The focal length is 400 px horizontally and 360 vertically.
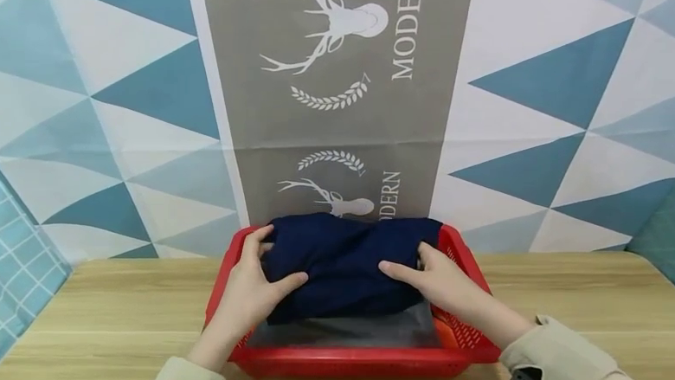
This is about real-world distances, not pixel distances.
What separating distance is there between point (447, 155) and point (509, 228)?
0.205m

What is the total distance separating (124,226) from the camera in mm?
673

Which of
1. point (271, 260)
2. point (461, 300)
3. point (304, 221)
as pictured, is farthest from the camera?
point (304, 221)

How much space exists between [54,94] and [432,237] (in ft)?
1.780

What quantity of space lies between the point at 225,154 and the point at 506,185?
427 mm

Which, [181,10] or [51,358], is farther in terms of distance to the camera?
[51,358]

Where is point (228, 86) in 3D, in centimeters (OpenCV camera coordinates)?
(-14.2, -14.9, 52.2)

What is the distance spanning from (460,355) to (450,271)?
0.127 m

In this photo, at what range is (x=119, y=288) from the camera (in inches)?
25.73

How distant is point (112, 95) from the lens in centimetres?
52.6

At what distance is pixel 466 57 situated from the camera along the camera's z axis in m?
0.520

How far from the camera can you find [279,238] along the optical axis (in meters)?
0.469

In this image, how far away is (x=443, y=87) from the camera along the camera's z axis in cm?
54.3

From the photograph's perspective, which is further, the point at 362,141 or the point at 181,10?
the point at 362,141

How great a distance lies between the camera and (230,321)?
36.8 cm

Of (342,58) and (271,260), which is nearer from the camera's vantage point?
(271,260)

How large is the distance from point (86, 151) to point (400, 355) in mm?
539

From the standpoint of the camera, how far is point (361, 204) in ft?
2.152

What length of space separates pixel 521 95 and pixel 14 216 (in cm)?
77.2

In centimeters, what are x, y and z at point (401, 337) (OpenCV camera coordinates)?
(7.6, 19.7, 48.2)

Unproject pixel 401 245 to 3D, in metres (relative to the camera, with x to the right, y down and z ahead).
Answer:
(0.073, 0.071, 0.470)

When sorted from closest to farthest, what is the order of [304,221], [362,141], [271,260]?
[271,260] < [304,221] < [362,141]

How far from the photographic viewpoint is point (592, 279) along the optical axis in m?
0.663
